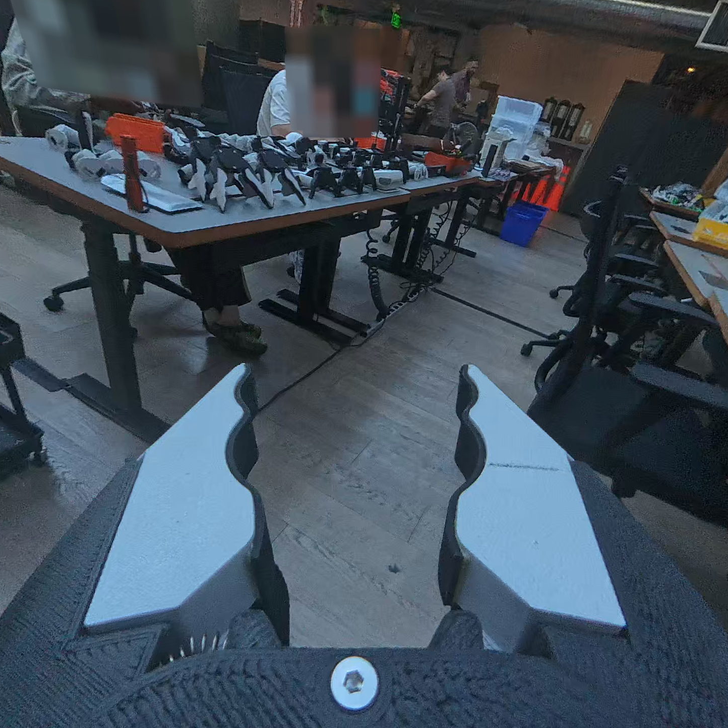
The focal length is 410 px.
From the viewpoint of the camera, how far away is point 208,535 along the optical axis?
0.231ft

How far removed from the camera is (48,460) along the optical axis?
3.899ft

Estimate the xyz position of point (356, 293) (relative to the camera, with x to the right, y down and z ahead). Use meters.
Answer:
(-0.055, -0.440, 2.726)

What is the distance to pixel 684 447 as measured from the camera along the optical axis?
1062 millimetres

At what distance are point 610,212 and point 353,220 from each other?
3.006 ft

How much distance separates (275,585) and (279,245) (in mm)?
935

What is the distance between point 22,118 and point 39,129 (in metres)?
0.055

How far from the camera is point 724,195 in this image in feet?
9.933

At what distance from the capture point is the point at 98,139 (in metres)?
1.295

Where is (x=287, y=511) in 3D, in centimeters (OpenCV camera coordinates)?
(-23.7, 46.3, 121.1)

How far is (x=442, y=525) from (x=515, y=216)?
14.512ft

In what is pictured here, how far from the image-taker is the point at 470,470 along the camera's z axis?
0.102 metres

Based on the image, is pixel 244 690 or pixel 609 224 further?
pixel 609 224

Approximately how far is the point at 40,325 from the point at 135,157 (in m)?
1.306

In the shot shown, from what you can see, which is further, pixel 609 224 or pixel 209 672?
pixel 609 224

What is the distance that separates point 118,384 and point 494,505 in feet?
4.852

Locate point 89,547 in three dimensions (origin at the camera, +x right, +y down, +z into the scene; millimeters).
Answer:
(-48, 33, 68)

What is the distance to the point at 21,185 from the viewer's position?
2.889 meters

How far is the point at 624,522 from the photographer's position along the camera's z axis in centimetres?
7.4

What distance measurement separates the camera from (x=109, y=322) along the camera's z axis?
1186 millimetres
